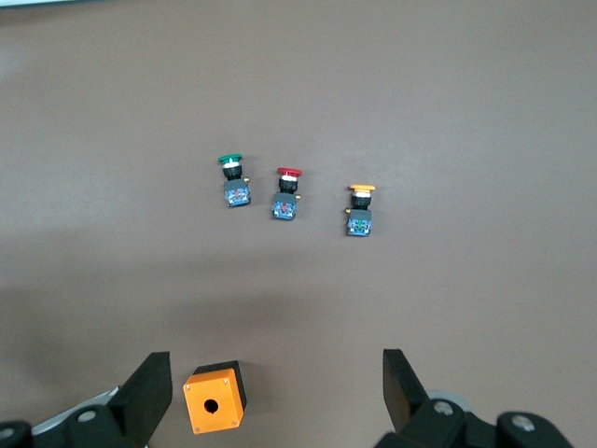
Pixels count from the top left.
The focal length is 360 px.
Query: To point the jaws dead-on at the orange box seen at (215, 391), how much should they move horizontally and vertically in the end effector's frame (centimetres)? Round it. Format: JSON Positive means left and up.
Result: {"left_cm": 11, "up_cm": -23}
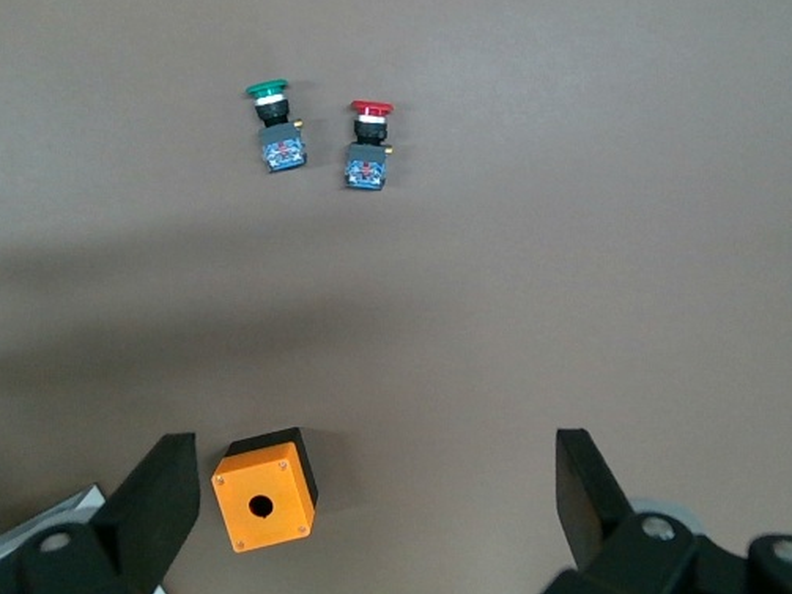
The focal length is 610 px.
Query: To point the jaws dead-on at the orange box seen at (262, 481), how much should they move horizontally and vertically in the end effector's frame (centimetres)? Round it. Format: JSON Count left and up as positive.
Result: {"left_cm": 13, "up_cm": -22}
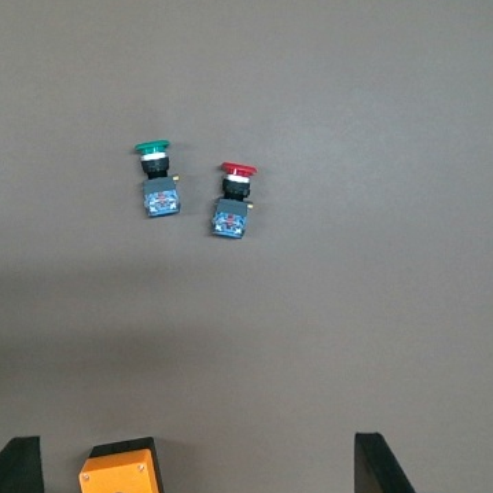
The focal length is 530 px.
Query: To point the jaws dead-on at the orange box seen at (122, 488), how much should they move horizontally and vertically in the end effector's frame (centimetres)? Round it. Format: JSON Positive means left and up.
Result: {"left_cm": 10, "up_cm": -23}
